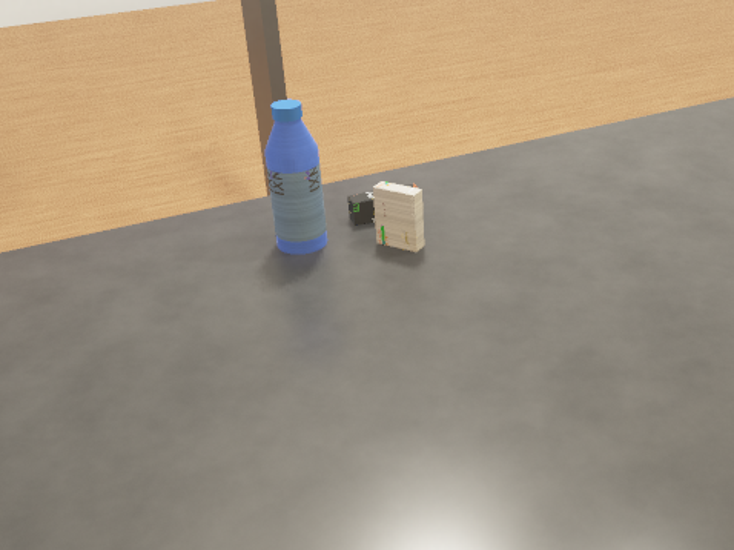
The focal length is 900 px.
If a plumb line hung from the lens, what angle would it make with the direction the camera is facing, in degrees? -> 61°
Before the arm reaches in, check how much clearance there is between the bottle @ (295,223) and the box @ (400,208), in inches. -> 2.1 inches
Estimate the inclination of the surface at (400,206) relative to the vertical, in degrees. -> 0°
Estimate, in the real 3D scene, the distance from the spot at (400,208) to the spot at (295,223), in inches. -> 4.3 inches
